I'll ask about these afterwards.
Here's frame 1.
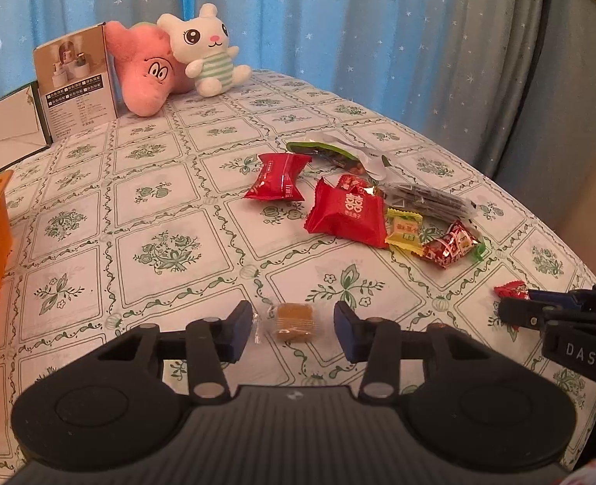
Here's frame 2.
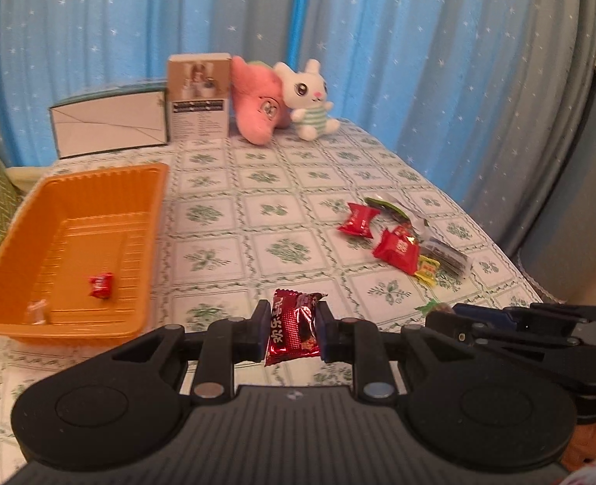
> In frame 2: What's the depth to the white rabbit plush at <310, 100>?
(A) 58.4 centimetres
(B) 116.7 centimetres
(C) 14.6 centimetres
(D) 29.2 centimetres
A
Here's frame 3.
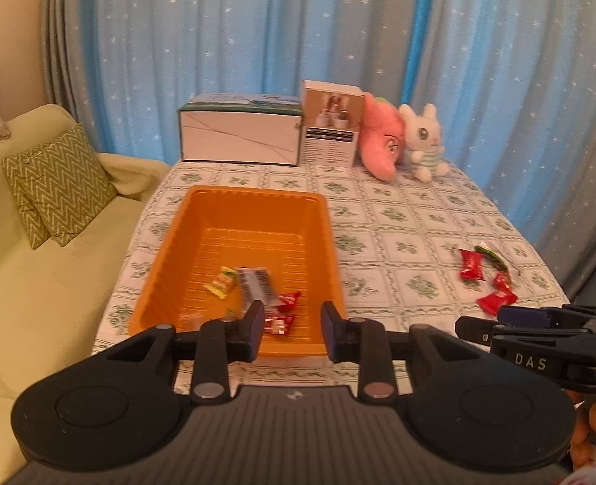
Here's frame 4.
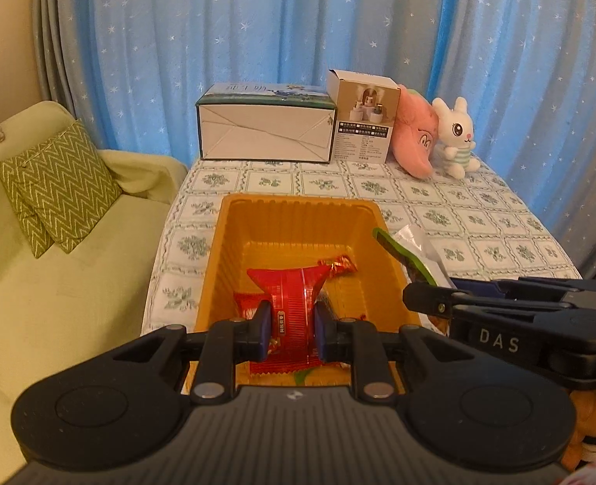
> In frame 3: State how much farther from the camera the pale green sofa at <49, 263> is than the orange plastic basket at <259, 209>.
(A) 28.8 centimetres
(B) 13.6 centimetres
A
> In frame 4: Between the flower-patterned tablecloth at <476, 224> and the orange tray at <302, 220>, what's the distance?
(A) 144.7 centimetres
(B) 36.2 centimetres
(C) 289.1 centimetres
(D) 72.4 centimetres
B
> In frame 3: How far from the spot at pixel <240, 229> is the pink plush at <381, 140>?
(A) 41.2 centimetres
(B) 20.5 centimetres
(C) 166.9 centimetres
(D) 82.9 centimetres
A
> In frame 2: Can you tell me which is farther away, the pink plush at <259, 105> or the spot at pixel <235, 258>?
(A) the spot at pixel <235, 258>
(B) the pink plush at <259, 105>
B
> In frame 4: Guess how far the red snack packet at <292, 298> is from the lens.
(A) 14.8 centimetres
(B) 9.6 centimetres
A
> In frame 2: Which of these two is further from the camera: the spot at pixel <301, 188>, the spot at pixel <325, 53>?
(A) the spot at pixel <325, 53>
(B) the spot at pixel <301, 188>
A
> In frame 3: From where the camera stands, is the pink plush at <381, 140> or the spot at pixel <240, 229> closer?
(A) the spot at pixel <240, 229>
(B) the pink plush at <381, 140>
A
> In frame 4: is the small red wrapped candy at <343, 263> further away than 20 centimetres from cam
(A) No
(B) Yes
B
